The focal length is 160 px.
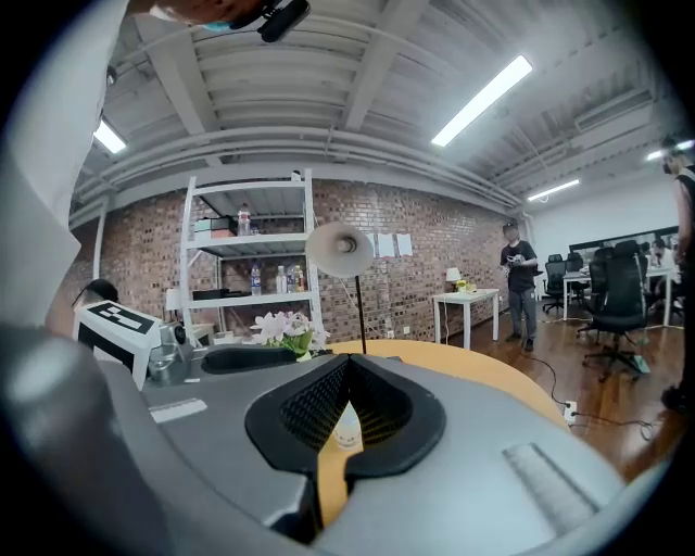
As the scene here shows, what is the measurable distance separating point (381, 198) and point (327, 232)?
1.983 meters

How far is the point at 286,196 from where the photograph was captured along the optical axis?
1.250m

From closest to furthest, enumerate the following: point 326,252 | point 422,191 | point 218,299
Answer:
1. point 326,252
2. point 218,299
3. point 422,191

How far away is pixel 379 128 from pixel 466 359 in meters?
2.469

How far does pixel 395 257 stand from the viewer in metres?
2.002

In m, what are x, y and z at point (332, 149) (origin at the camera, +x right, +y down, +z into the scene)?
(-0.199, -1.428, 1.603)

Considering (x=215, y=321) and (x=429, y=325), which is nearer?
(x=215, y=321)

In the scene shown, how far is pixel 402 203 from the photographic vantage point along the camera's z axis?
2.107 metres

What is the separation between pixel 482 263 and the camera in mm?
2555

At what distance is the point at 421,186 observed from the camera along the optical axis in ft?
7.364

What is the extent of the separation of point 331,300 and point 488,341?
2.224 meters

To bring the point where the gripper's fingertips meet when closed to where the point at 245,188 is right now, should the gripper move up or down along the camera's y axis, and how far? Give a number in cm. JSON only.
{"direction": "up", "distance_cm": 67.9}

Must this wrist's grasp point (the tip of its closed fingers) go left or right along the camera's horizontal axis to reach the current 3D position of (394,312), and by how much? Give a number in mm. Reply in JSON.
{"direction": "right", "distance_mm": 555}

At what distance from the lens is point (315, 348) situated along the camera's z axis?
1.454 feet

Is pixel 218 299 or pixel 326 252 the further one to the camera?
pixel 218 299

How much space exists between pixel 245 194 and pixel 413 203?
2073 millimetres

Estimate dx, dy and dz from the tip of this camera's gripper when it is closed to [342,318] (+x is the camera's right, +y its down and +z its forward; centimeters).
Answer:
(-7.6, 44.1, 165.0)

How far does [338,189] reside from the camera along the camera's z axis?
1.859 metres

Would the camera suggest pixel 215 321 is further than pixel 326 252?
Yes

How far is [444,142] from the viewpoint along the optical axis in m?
1.242

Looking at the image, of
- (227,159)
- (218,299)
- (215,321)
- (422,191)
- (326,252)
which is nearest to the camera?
(326,252)

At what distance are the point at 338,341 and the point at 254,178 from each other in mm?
2109

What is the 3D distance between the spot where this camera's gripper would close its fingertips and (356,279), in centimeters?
40.1

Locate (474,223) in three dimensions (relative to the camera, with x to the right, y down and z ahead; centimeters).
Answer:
(233.0, -95.5, 257.6)

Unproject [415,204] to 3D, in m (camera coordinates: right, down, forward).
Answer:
(0.943, -1.002, 2.172)

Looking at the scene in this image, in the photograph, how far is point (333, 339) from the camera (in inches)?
67.45

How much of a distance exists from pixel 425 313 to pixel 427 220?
1.326 meters
